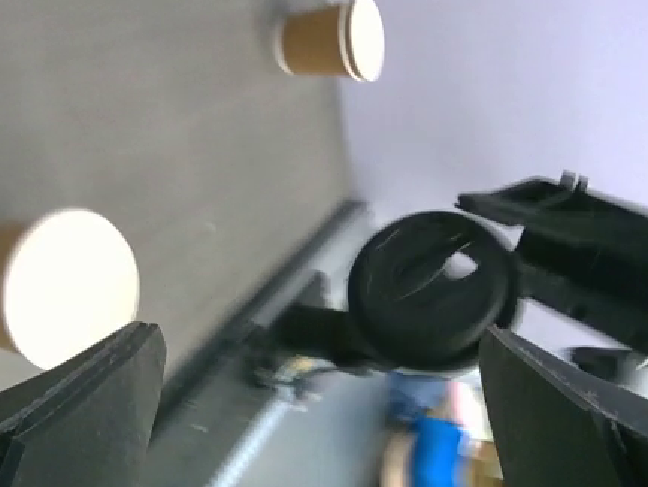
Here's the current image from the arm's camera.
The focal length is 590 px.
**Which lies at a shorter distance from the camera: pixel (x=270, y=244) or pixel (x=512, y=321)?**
pixel (x=512, y=321)

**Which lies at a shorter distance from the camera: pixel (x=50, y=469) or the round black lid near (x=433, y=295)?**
pixel (x=50, y=469)

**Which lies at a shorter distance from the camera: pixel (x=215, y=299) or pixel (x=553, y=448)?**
pixel (x=553, y=448)

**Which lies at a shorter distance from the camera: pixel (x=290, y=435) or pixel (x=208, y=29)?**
pixel (x=208, y=29)

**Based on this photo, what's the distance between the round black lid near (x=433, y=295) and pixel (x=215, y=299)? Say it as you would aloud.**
thirty-six centimetres

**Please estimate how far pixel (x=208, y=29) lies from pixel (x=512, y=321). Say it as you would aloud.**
forty-three centimetres

